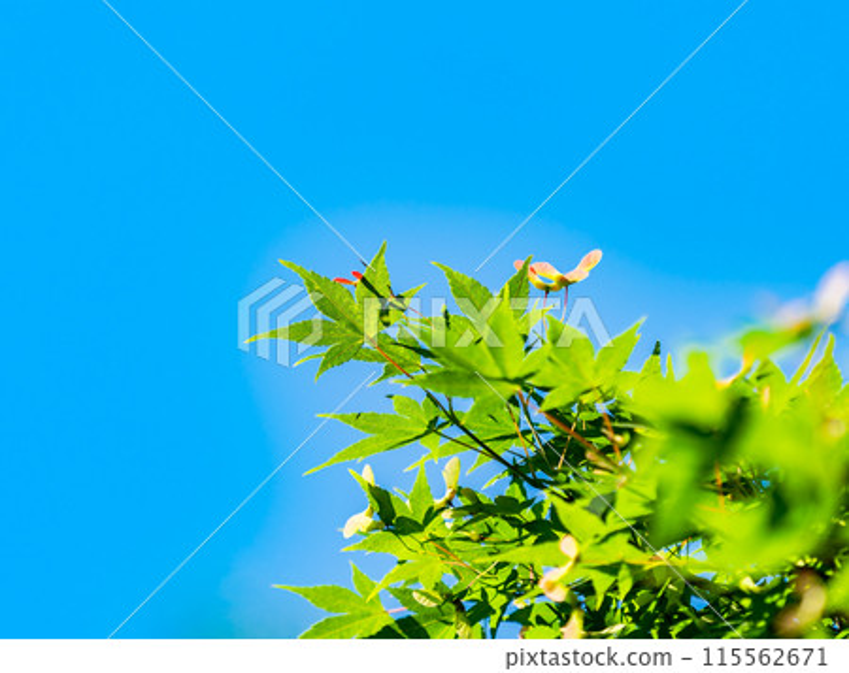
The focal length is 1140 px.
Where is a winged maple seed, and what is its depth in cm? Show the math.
Location: (555, 278)
Endpoints: (529, 279), (597, 264)
Span in pixels = √((597 − 529)² + (279 − 264)²) = 70 px
Physical span ≈ 2.4 cm
Depth = focal length × physical span ÷ span in pixels = 1140 × 2.4 ÷ 70 = 39.1 cm
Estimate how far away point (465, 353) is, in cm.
31.3
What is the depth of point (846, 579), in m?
0.289
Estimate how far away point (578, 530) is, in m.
0.308
